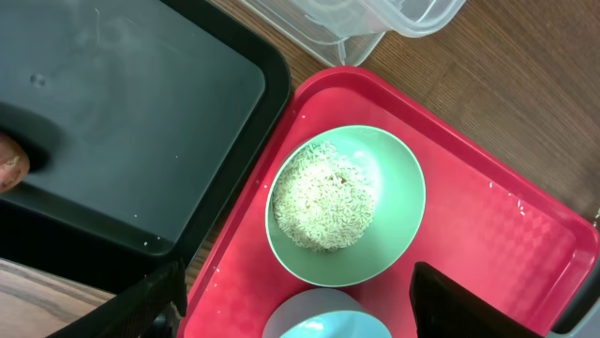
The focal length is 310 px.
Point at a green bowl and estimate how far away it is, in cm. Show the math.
Pixel: (336, 268)
Opposite edges: (285, 266), (405, 145)
Span in the image = sqrt((405 - 285)**2 + (266 - 145)**2) = 170 px
True span ~ 12.0 cm
Distance = focal length * true span / span in the image = 310 * 12.0 / 170 = 21.9 cm
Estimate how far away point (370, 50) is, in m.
0.223
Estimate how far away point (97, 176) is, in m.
0.209
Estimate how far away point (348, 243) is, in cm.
25.4
